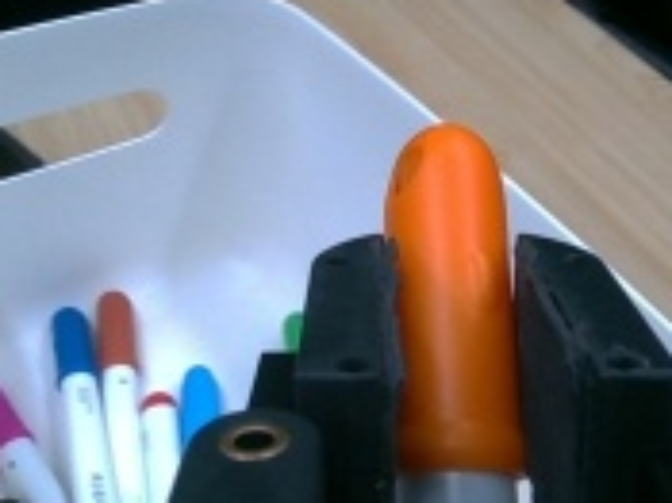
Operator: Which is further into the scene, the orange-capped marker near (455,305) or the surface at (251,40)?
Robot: surface at (251,40)
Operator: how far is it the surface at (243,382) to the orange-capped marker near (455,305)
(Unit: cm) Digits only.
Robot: 29.2
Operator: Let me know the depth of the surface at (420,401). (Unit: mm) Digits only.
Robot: 92
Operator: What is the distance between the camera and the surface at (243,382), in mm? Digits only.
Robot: 377
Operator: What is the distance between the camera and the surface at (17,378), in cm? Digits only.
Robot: 36.6
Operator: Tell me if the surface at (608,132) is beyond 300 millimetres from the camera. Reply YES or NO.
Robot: YES.
